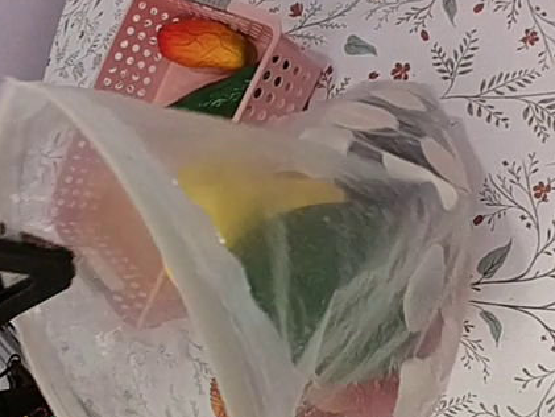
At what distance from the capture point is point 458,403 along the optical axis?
0.292 metres

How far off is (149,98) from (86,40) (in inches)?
8.77

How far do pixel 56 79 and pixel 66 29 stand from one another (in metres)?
0.090

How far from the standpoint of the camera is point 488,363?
284mm

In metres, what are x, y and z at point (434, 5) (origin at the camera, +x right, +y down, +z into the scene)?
(0.128, -0.163, 0.325)

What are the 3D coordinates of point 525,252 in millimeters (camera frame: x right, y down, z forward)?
(172, 29, 278)

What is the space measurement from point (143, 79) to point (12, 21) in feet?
1.335

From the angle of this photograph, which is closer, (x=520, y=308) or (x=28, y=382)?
(x=520, y=308)

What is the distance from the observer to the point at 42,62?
0.721m

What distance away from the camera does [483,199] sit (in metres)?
0.298

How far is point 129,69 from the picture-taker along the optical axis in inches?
17.84

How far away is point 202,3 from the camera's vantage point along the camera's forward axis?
348mm

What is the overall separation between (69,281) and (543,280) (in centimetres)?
28.6

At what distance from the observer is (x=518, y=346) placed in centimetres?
27.4

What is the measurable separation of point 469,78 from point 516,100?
0.039 metres

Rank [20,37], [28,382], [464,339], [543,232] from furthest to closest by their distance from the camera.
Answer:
[20,37] > [28,382] > [464,339] > [543,232]

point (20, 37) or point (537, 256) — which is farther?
point (20, 37)

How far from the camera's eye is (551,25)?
0.273 metres

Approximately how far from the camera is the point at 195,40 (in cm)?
40.4

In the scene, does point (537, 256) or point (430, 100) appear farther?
point (430, 100)

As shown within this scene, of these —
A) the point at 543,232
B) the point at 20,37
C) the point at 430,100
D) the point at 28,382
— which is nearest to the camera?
the point at 543,232

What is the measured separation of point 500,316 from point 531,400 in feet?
0.218

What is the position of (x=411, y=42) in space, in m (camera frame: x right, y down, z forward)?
(0.109, -0.132, 0.335)
